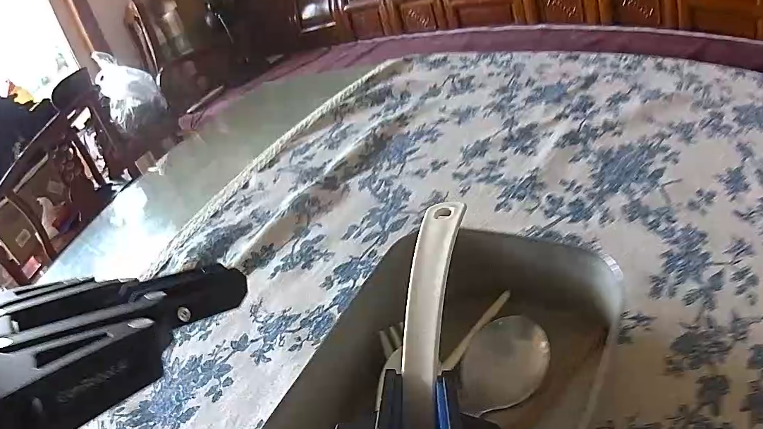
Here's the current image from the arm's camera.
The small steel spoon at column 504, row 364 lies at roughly 22 centimeters from the camera.
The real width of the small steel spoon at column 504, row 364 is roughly 4 centimeters.
